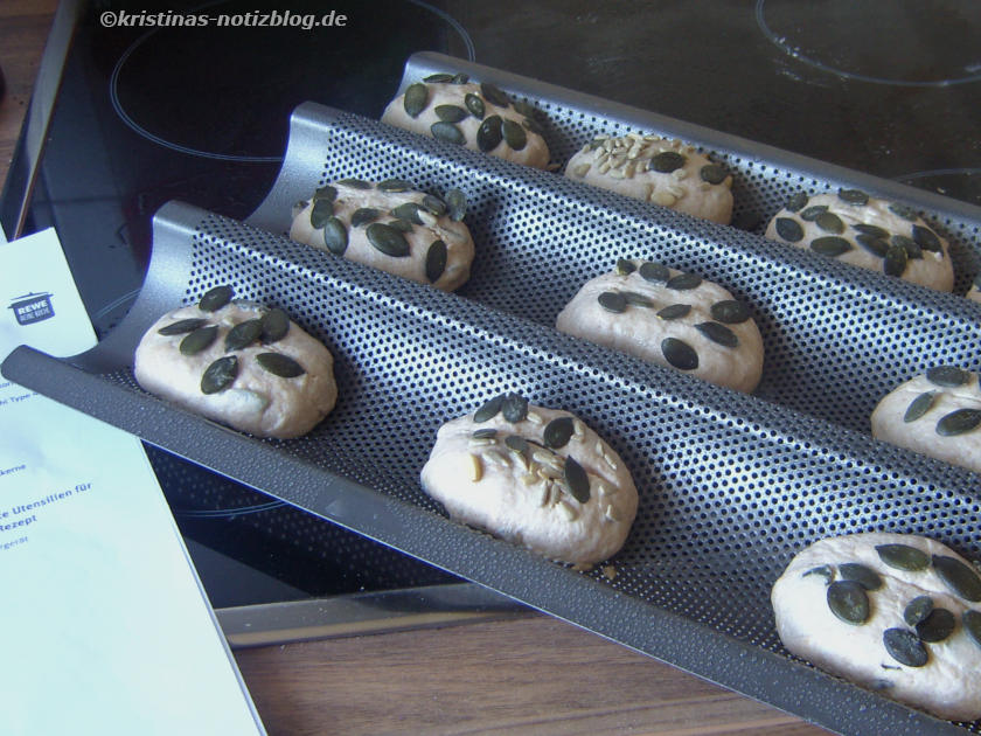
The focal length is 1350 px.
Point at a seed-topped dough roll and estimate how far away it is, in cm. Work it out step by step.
Position in the image: (534, 480)
Edges: (436, 438), (632, 522)
Span in the image = √((632 − 436)² + (522 − 438)²) = 213 px
Real span ≈ 7.2 cm
Distance = focal length × real span / span in the image = 1350 × 7.2 / 213 = 45.6 cm
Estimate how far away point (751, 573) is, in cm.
45.9
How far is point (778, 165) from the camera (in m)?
0.56
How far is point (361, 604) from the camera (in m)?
0.45
